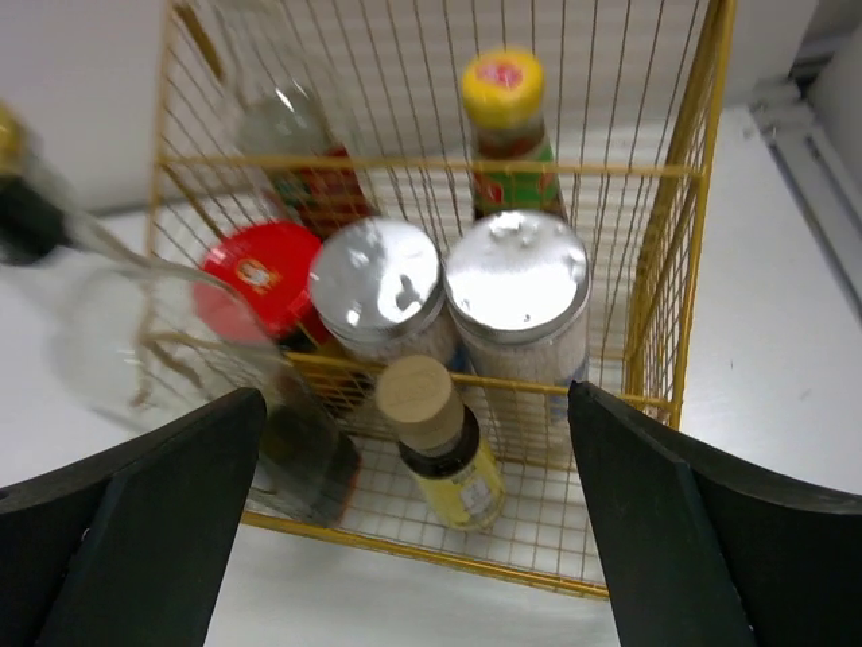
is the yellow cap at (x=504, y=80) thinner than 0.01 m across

No

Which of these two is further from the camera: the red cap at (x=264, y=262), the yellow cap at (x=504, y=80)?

The red cap

